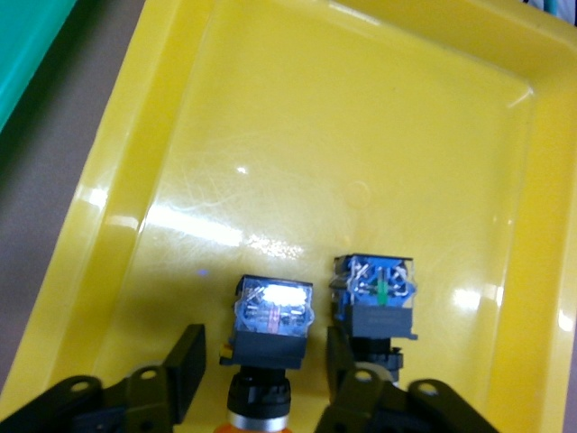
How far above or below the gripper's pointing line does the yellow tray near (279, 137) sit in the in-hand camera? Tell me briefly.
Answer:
Shift 10.1 centimetres up to line up.
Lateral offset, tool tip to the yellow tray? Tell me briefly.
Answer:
It's 0.5 centimetres to the right.
